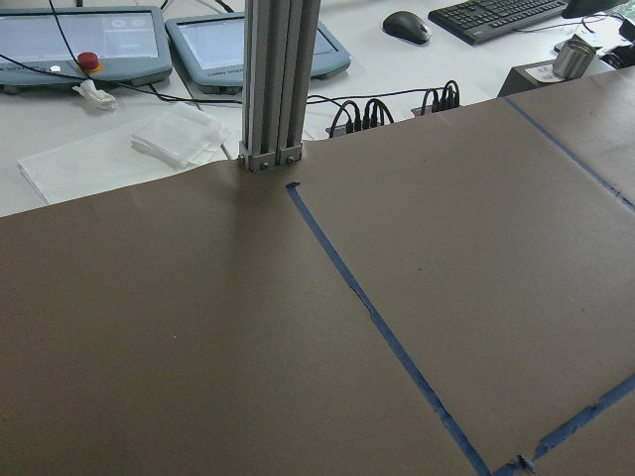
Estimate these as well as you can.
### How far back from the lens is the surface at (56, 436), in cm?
32.9 centimeters

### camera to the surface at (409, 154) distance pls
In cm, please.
59.3 centimeters

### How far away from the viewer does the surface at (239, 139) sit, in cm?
71.5 centimeters

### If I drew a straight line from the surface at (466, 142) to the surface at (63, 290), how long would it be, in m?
0.511 meters

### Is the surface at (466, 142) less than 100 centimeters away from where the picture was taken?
Yes

